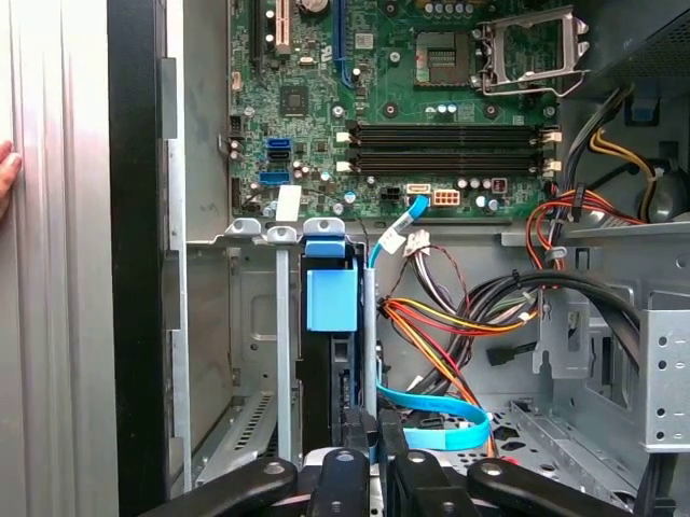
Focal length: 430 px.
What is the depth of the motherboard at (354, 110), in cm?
32.0
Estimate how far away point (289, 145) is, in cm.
30.9
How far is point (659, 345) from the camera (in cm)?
17.6
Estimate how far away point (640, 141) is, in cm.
32.7
